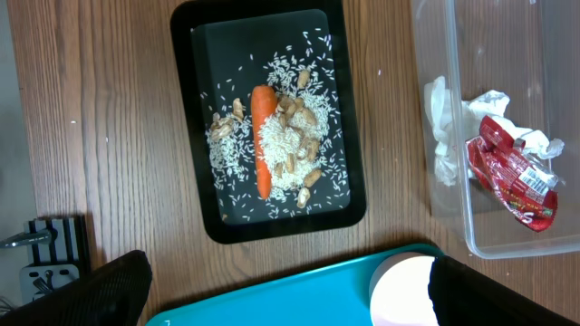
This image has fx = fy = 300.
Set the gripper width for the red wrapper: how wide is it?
0.054 metres.
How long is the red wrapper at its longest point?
0.118 metres.
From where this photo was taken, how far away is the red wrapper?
0.302 metres.
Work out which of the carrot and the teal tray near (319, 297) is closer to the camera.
The carrot.
